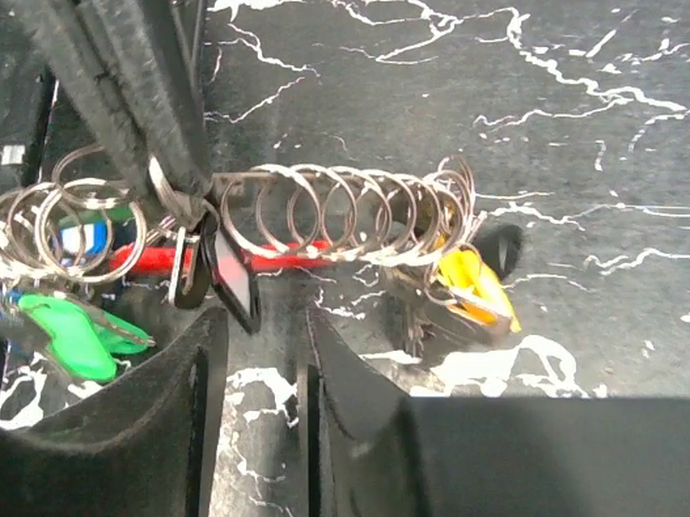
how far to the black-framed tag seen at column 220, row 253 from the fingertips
2.2cm
